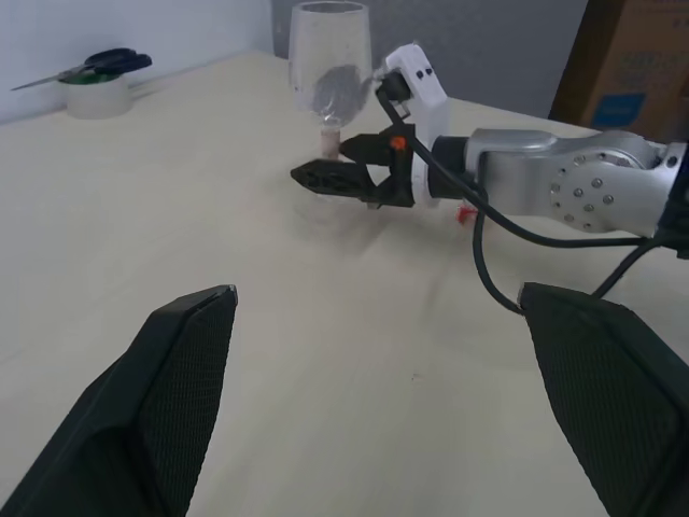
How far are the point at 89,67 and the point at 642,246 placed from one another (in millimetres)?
702

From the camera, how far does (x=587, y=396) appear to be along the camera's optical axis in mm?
75

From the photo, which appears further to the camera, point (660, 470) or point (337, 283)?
point (337, 283)

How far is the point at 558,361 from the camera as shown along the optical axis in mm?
85

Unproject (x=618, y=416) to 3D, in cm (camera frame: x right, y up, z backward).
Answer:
(4.4, -2.5, -6.7)

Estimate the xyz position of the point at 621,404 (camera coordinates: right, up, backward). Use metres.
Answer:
(0.044, -0.023, -0.066)

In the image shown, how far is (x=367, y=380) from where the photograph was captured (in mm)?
274

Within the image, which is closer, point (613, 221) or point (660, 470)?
point (660, 470)

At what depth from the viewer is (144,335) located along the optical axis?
71 mm

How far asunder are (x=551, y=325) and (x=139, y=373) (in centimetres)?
7.8

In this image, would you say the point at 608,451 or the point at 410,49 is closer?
the point at 608,451

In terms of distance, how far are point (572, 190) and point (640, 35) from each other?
85.3 centimetres

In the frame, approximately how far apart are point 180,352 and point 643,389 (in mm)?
72

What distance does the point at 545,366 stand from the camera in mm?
92

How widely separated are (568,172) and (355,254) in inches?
6.91

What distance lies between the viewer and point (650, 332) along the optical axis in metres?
0.07

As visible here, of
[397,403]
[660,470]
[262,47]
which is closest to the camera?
[660,470]

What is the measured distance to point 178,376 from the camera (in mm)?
69

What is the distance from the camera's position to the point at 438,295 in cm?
33.7

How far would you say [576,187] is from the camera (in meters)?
0.27

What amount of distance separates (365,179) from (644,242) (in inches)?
7.78

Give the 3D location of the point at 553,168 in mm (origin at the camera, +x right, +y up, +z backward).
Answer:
(136, 59, -274)

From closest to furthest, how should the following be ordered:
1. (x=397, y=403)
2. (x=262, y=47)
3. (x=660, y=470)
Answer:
(x=660, y=470) < (x=397, y=403) < (x=262, y=47)
